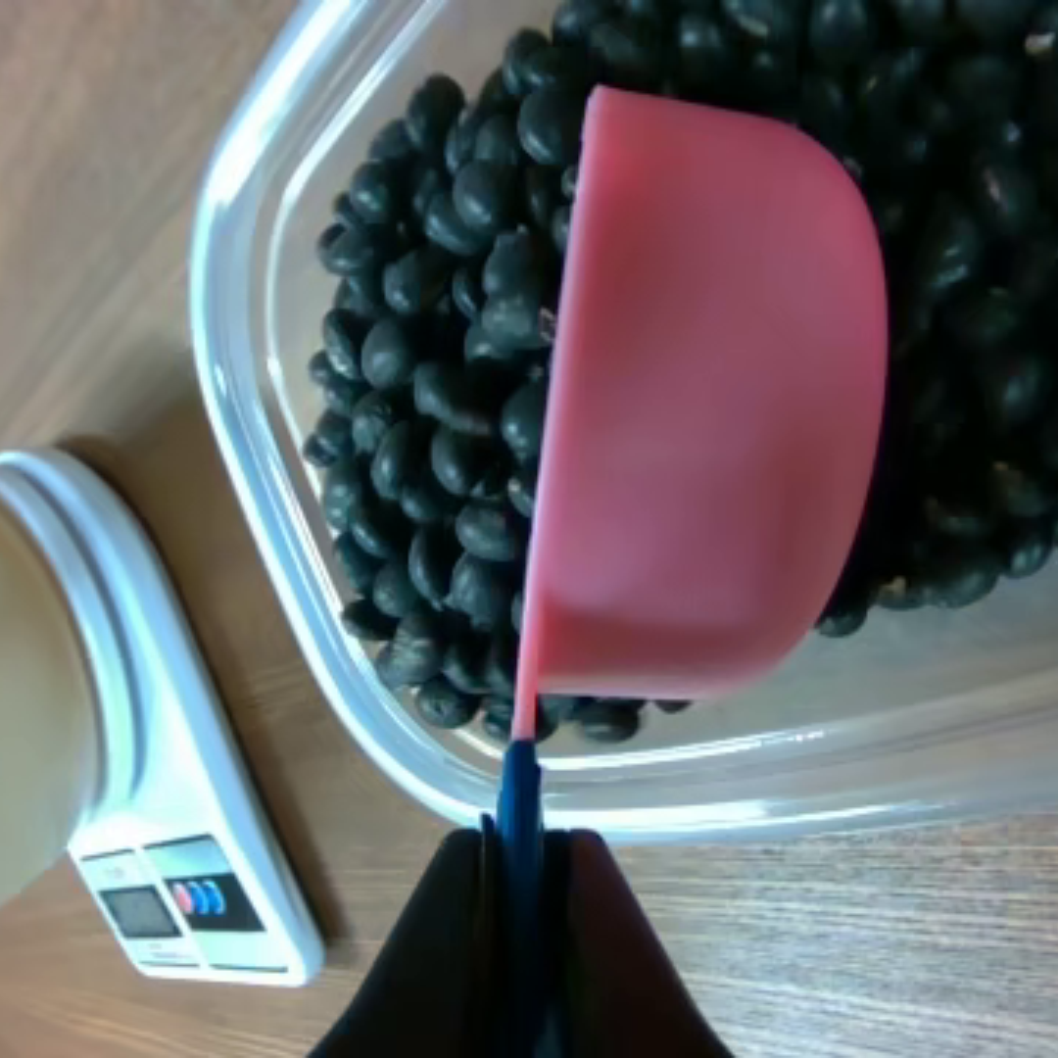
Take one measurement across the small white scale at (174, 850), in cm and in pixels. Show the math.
True span ≈ 21.2 cm
Edges: (8, 454), (230, 979)
Span in pixels = √((230 − 8)² + (979 − 454)²) = 570 px
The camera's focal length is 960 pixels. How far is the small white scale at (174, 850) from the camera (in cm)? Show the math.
Distance from the camera = focal length × true span ÷ span in pixels = 960 × 21.2 ÷ 570 = 35.7 cm
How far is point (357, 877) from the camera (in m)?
0.313
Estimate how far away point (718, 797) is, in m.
0.119
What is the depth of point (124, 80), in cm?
28.6
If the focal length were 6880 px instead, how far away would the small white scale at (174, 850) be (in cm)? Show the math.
Distance from the camera = focal length × true span ÷ span in pixels = 6880 × 21.2 ÷ 570 = 255.9 cm
